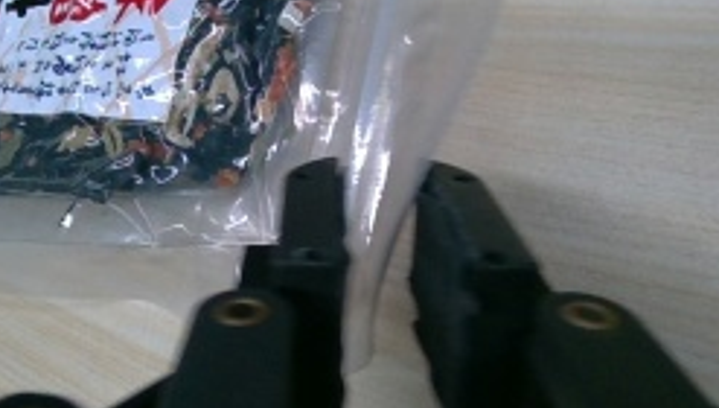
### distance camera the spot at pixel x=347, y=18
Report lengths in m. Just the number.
0.132

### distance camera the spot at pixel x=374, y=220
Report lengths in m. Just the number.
0.110

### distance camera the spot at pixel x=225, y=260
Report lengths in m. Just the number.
0.126

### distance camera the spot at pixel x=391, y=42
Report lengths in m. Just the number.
0.127

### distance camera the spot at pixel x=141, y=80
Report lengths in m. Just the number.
0.146

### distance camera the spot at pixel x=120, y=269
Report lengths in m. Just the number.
0.150

